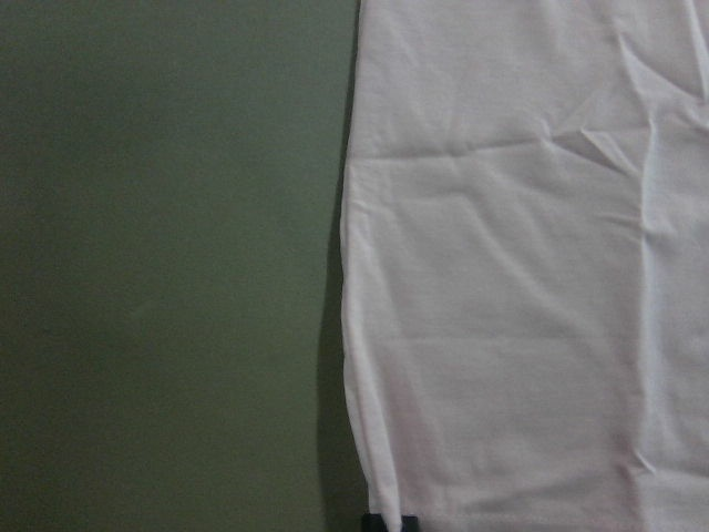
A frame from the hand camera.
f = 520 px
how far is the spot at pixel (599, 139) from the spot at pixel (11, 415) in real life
21.1 cm
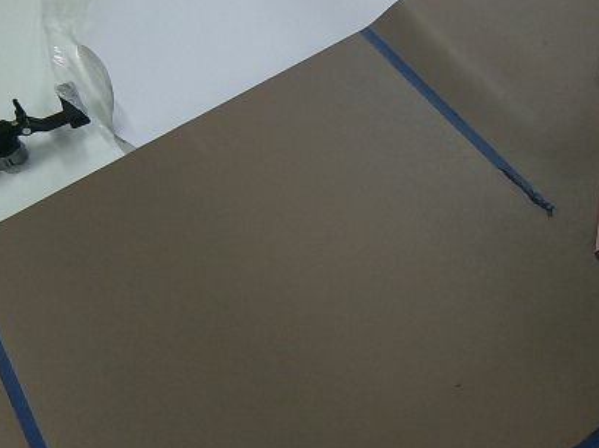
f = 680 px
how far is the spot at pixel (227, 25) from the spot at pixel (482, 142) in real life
37.4 cm
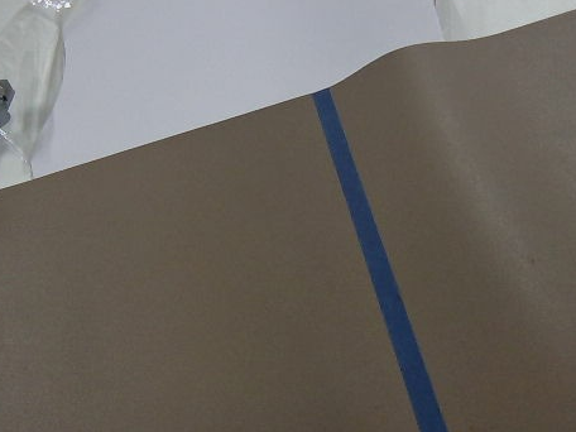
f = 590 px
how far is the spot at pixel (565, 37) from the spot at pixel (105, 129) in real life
35.1 cm
